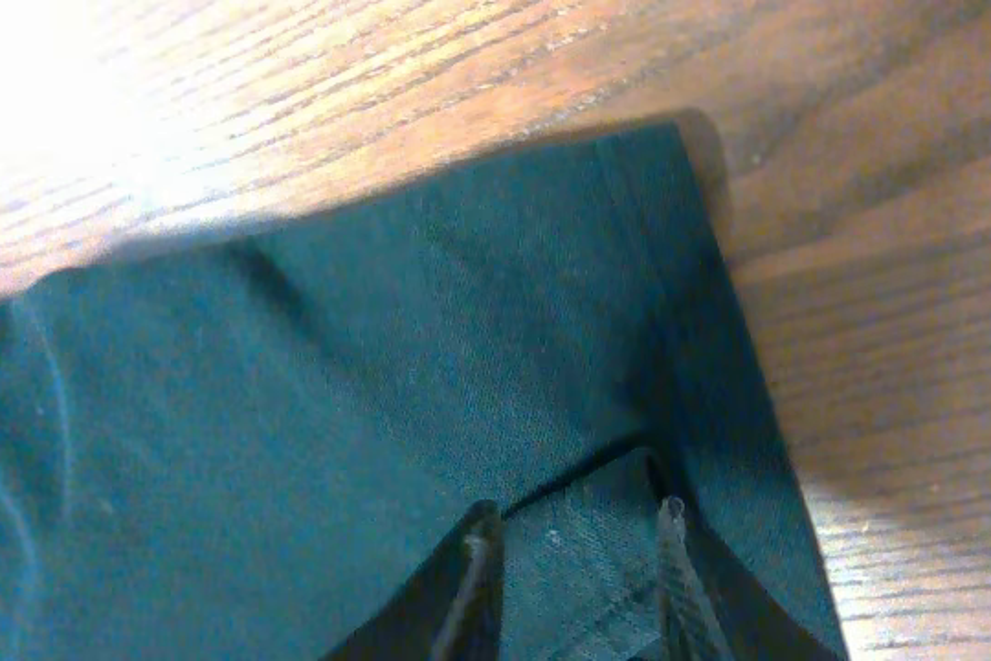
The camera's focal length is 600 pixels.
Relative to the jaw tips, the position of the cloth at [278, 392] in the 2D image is higher.
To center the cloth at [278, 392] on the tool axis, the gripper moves 9 cm left and 2 cm down.
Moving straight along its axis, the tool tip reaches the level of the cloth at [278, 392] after 8 cm.
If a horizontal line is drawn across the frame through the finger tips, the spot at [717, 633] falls below it.
